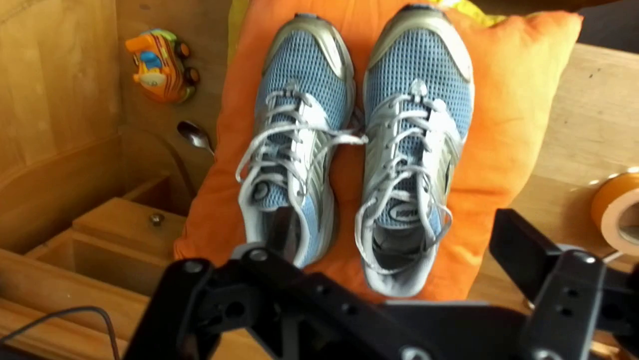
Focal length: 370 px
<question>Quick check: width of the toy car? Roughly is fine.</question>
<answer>~9 centimeters</answer>
